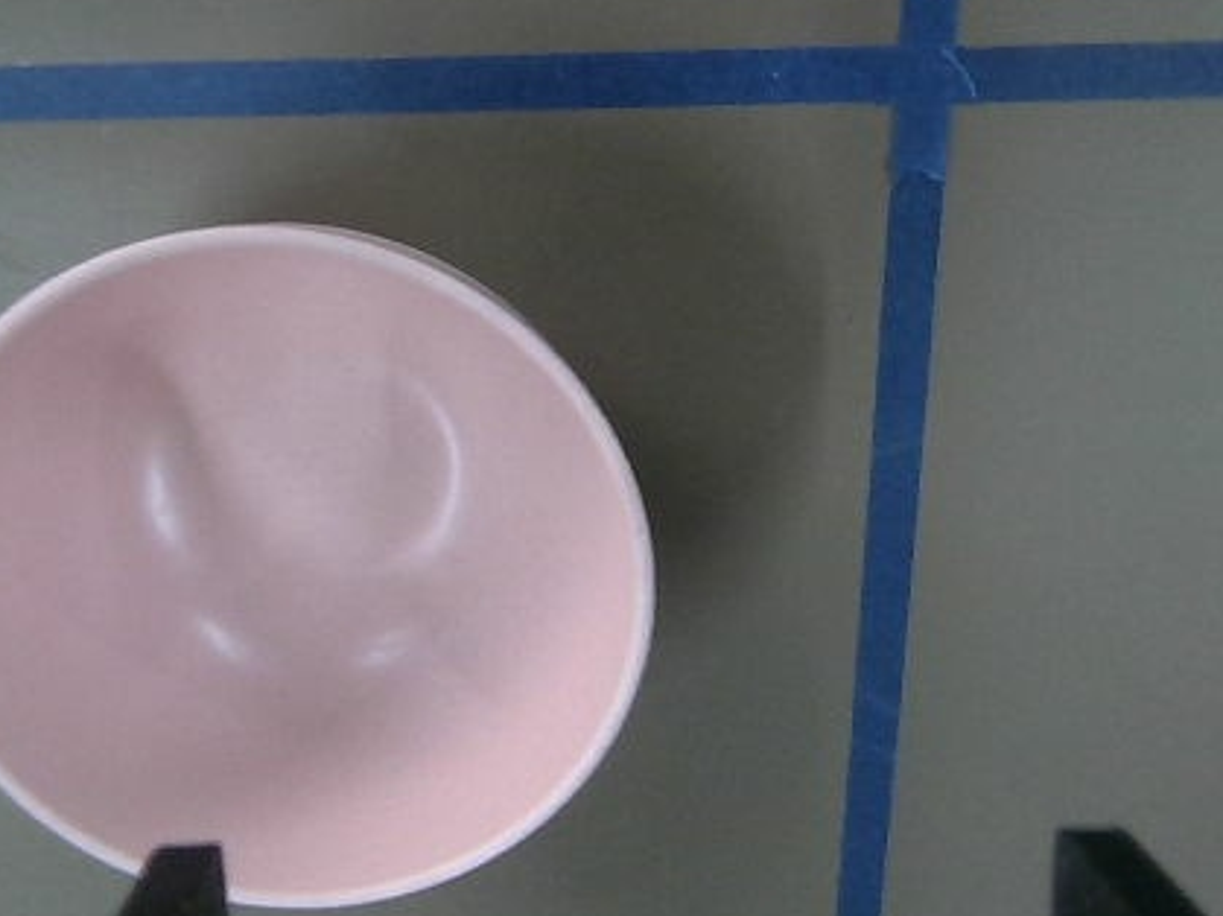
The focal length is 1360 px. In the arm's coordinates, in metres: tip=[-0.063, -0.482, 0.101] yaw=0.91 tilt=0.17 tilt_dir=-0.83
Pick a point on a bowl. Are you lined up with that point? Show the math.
Bowl: pixel (275, 567)
Going straight down, the gripper lands at: (619, 647)
Error right in the image ≈ -0.066 m
Error up in the image ≈ -0.006 m, after correcting for the viewing angle (in raw pixels, the point is above the landing spot)
Image right, in the arm's axes = (cos(yaw), sin(yaw)) = (cos(0.91), sin(0.91)) = (0.614, 0.790)
Image up, in the arm's axes = (-sin(yaw), cos(yaw)) = (-0.790, 0.614)
Move = error right × image right + error up × image up = -0.066 × (0.614, 0.790) + (-0.006) × (-0.790, 0.614) = (-0.036, -0.056) m
New position = tip + move = (-0.063, -0.482) + (-0.036, -0.056) = (-0.099, -0.538) m
Distance to move = √((-0.036)² + (-0.056)²) = 0.067 m
Lined up (within 0.02 m)? 0.067 ≥ 0.02, so no
